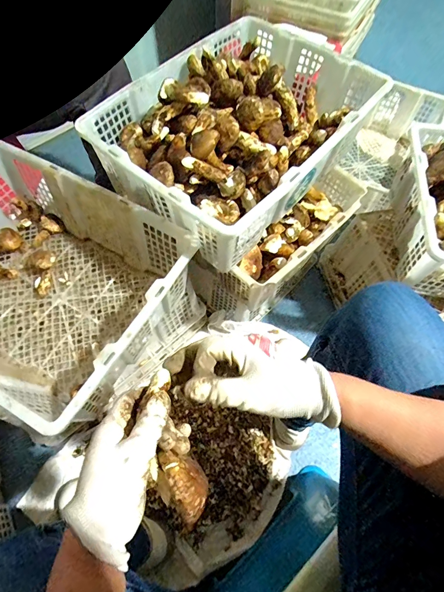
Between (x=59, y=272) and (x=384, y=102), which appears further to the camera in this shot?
(x=384, y=102)

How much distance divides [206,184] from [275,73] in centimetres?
24.1

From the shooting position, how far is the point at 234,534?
705mm

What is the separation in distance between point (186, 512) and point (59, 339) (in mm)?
447

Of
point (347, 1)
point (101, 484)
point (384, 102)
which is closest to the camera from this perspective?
point (101, 484)

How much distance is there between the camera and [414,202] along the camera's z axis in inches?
26.44

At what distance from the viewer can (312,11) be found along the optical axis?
3.626 feet

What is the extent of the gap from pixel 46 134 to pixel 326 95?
3.026 feet

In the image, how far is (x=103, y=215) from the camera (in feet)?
2.06

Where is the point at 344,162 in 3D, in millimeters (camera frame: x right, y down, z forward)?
(440, -480, 1212)

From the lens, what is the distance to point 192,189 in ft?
1.96

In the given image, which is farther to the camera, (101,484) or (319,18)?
(319,18)

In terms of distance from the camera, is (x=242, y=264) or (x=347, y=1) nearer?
(x=242, y=264)

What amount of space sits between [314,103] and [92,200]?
51.3 cm

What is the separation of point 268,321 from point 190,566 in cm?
56.5

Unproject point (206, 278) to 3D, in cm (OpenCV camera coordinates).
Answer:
(-4.0, -4.4, 83.8)

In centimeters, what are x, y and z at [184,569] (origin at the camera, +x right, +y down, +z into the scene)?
(-7.5, 54.1, 66.2)

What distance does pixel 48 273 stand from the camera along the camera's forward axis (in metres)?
0.68

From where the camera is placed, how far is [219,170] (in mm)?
572

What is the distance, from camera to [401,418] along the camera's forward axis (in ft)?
1.01

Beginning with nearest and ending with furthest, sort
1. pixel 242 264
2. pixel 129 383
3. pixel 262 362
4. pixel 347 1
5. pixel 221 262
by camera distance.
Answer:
pixel 262 362 < pixel 221 262 < pixel 242 264 < pixel 129 383 < pixel 347 1

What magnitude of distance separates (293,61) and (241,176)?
356mm

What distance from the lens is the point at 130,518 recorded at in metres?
0.28
